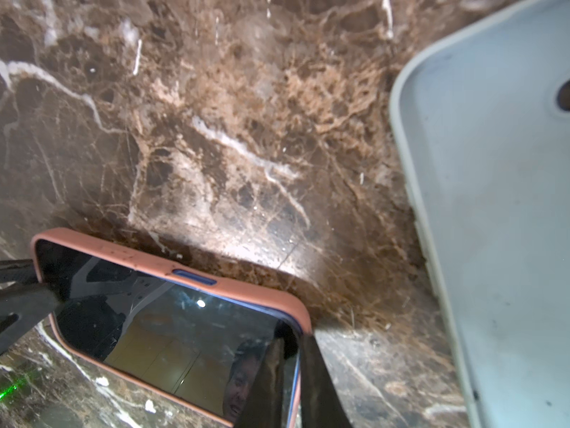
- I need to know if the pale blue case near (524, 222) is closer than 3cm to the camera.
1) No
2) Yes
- 1) No
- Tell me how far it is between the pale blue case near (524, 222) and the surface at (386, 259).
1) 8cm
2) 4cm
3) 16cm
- 2) 4cm
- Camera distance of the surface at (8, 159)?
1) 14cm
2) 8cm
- 1) 14cm
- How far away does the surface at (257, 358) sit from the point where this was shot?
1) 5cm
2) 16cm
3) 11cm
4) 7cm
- 3) 11cm
